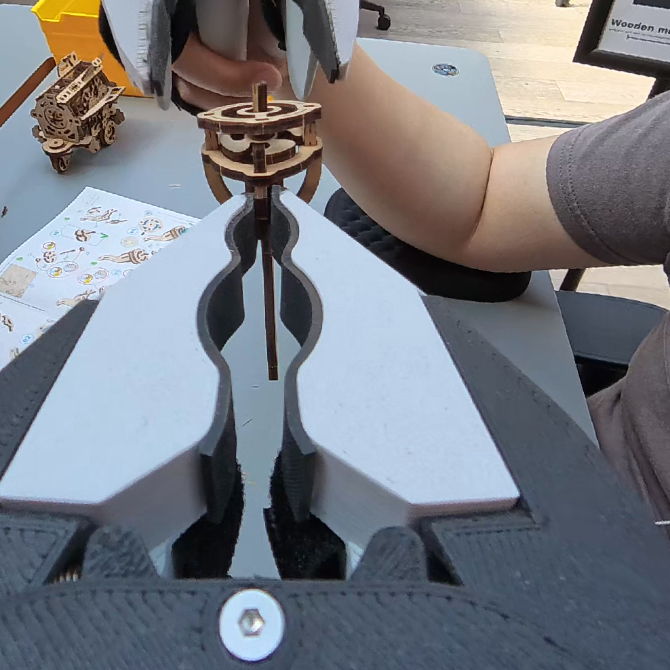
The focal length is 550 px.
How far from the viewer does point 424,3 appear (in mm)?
2635

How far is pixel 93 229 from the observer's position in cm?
46.8

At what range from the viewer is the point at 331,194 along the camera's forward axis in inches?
20.23

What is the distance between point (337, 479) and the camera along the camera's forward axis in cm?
7.3

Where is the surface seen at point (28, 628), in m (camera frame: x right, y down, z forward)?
(-0.029, 0.026, 0.052)

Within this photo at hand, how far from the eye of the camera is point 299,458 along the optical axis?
7.5 cm

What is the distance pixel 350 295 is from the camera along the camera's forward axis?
0.098 meters

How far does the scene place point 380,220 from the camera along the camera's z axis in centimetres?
41.7

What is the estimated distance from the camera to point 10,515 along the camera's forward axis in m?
0.064

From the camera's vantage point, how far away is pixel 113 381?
0.079 meters
